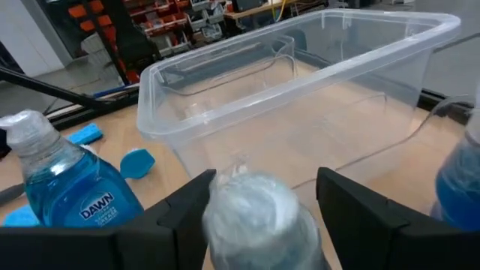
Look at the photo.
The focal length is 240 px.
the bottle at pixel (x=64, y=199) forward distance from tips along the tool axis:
8 centimetres.
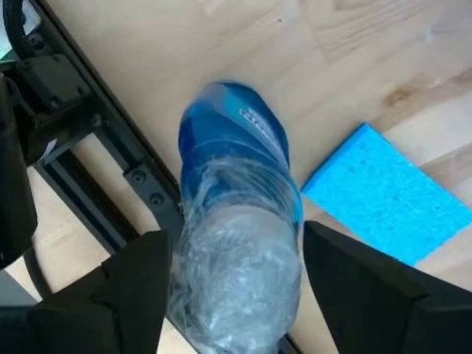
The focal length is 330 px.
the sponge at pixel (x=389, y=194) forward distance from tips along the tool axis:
10 centimetres.
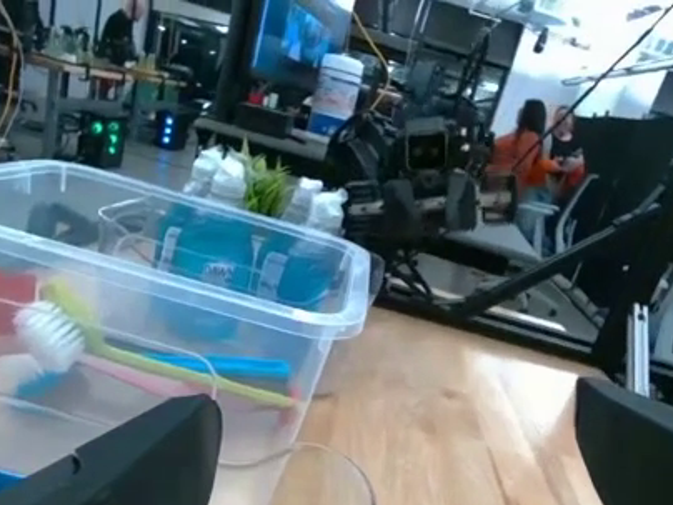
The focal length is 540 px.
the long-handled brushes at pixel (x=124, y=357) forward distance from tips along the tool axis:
15 centimetres.
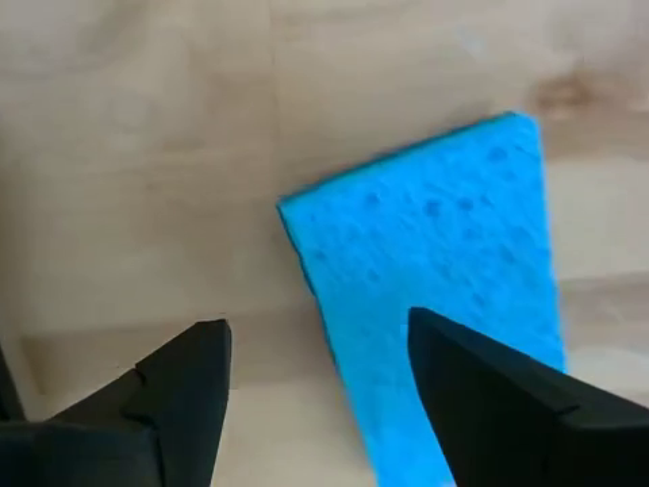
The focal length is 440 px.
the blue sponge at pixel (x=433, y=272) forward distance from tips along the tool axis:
1 centimetre.
